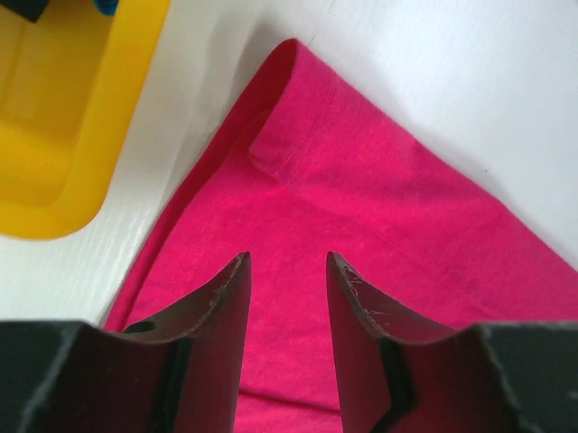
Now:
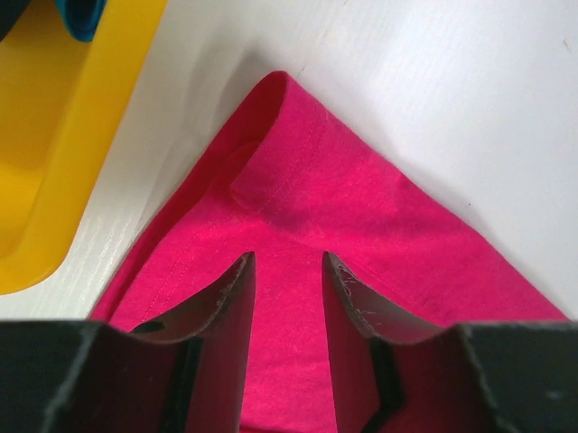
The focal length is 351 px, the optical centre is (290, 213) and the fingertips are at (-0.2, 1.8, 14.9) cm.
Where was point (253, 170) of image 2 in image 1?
[269, 133]
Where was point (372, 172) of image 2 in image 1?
[385, 136]
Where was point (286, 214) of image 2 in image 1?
[303, 176]
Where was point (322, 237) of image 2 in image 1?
[340, 201]
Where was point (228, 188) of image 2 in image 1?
[247, 152]
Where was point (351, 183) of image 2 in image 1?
[365, 146]
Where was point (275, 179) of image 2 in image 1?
[290, 141]
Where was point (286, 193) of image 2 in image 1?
[301, 155]
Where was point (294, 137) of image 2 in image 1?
[307, 99]
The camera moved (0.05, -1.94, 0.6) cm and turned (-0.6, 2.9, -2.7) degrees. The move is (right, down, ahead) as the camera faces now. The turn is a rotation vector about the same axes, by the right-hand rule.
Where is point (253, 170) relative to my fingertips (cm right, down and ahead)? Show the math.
In image 1: (269, 133)
Lens distortion: small
Without the rotation = (269, 133) rotated by (0.6, -2.9, 2.7) degrees = (255, 127)
Disparity in y = 127 - 170 = -43 px
Pixels from centre = 127 - 213 = -86 px
Depth = (focal length * move down - pixels from centre * move ahead) / disparity = (351 * (-1.94) - (-86) * 0.6) / (-43) = (-680.94 - (-51.6)) / (-43) = -629.34 / (-43) = 14.6 cm
Right of the camera = (x - centre x) * depth / focal length = (253 - 290) * 14.6 / 351 = -1.5 cm
Down from the camera = (y - centre y) * depth / focal length = (170 - 213) * 14.6 / 351 = -1.8 cm
Offset = (right, down, depth) - fingertips = (-1.5, -1.8, 14.6) - (-0.2, 1.8, 14.9) = (-1.3, -3.6, -0.3) cm
Between the fingers? no
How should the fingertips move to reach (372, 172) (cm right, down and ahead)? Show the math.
In image 1: (385, 136)
Lens distortion: small
Without the rotation = (385, 136) rotated by (0.6, -2.9, 2.7) degrees = (370, 137)
Disparity in y = 137 - 172 = -35 px
Pixels from centre = 137 - 213 = -76 px
Depth = (focal length * move down - pixels from centre * move ahead) / disparity = (351 * (-1.94) - (-76) * 0.6) / (-35) = (-680.94 - (-45.6)) / (-35) = -635.34 / (-35) = 18.2 cm
Right of the camera = (x - centre x) * depth / focal length = (372 - 290) * 18.2 / 351 = 4.3 cm
Down from the camera = (y - centre y) * depth / focal length = (172 - 213) * 18.2 / 351 = -2.1 cm
Offset = (right, down, depth) - fingertips = (4.3, -2.1, 18.2) - (-0.2, 1.8, 14.9) = (4.5, -3.9, 3.3) cm
Between the fingers? no
